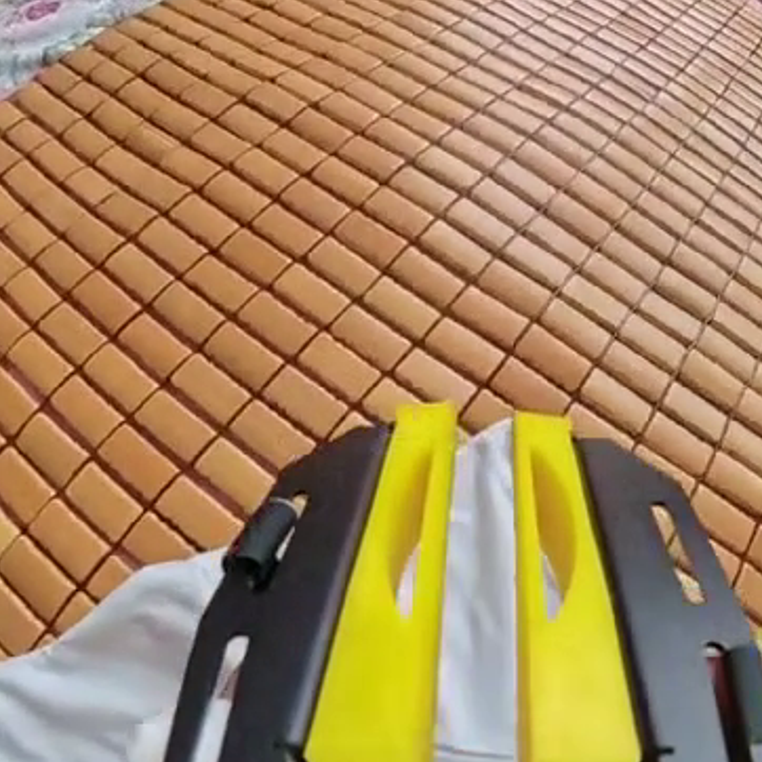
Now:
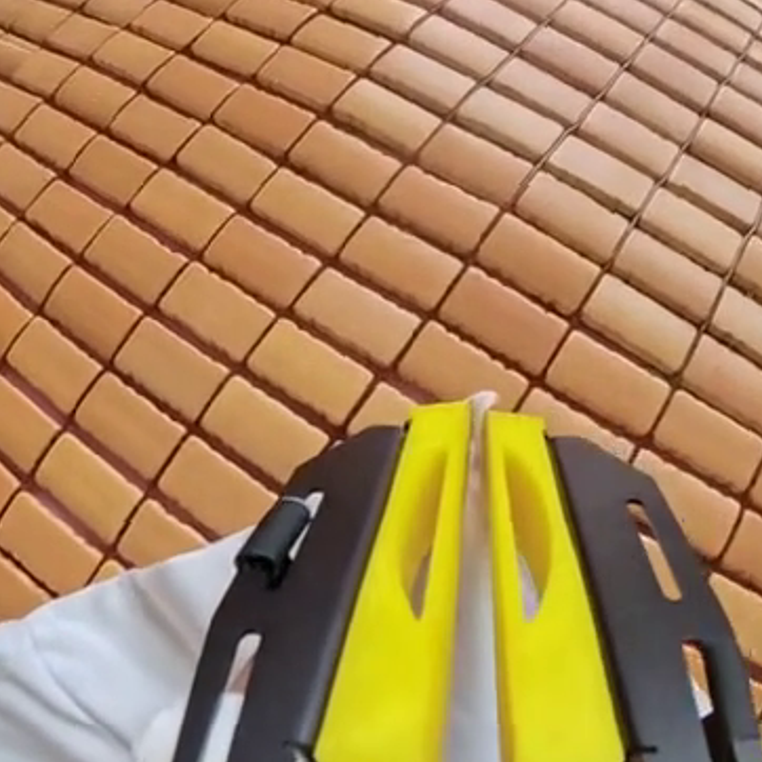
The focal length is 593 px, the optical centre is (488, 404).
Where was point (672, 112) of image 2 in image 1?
[643, 260]
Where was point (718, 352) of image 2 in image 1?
[666, 421]
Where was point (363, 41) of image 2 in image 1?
[438, 190]
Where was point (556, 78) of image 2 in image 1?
[566, 232]
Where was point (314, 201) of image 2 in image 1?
[407, 302]
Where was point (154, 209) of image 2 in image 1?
[291, 291]
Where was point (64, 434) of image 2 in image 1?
[219, 438]
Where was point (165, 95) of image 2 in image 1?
[295, 207]
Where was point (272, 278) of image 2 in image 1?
[379, 350]
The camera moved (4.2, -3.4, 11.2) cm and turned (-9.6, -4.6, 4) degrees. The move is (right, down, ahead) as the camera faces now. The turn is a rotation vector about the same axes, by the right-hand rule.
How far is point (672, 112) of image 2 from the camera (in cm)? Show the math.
In image 1: (643, 260)
Lens distortion: too large to triangulate
Depth ≈ 24.8 cm
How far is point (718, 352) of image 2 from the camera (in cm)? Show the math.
In image 1: (666, 421)
Lens distortion: too large to triangulate
Depth ≈ 21.9 cm
